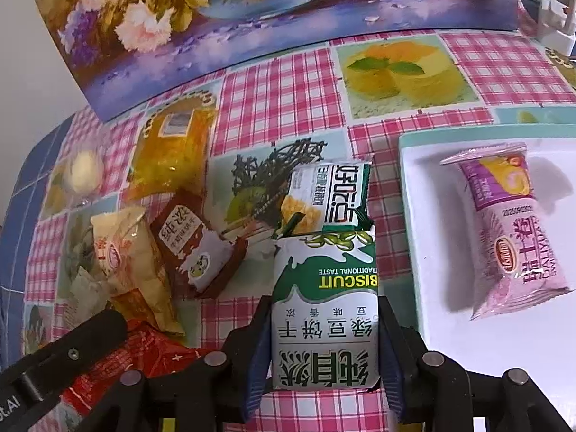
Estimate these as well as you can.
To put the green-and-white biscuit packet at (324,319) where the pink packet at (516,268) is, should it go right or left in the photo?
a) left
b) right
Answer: b
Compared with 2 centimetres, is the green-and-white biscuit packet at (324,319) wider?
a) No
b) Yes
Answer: b
